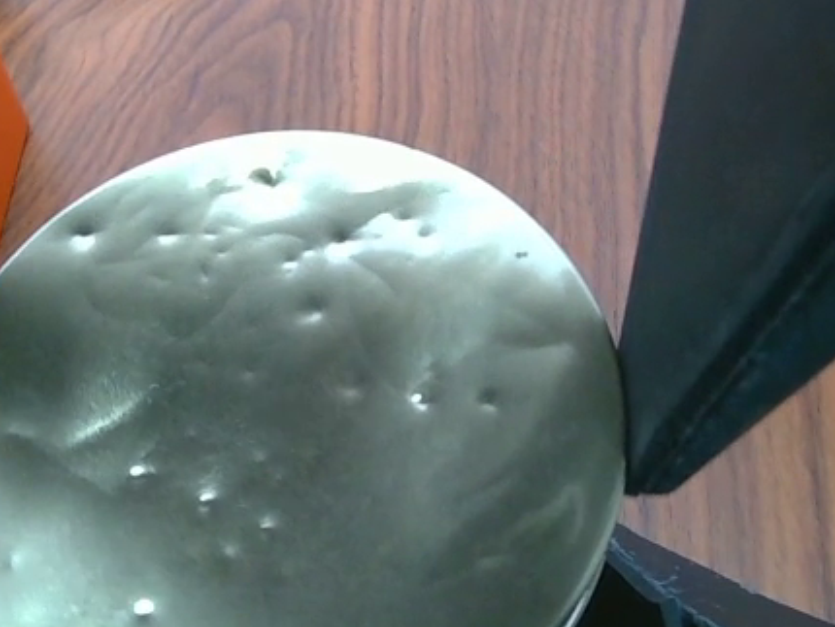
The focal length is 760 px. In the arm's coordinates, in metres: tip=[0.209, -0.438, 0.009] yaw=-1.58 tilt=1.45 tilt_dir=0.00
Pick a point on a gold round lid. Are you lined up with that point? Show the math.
Gold round lid: pixel (272, 443)
Spot straight below the gripper: (314, 496)
Error right in the image: about 0.003 m
Error up in the image: about -0.025 m, ignoring height (the point only appears above the landing spot because of the viewpoint)
Image right, in the arm's axes = (cos(yaw), sin(yaw)) = (cos(-1.58), sin(-1.58)) = (-0.009, -1.000)
Image up, in the arm's axes = (-sin(yaw), cos(yaw)) = (1.000, -0.009)
Move = error right * image right + error up * image up = 0.003 * (-0.009, -1.000) + (-0.025) * (1.000, -0.009) = (-0.025, -0.003) m
Target = tip + move = (0.209, -0.438) + (-0.025, -0.003) = (0.184, -0.441) m
Distance to move = sqrt((-0.025)^2 + (-0.003)^2) = 0.025 m
Lined up (within 0.02 m)? 0.025 >= 0.02, so no
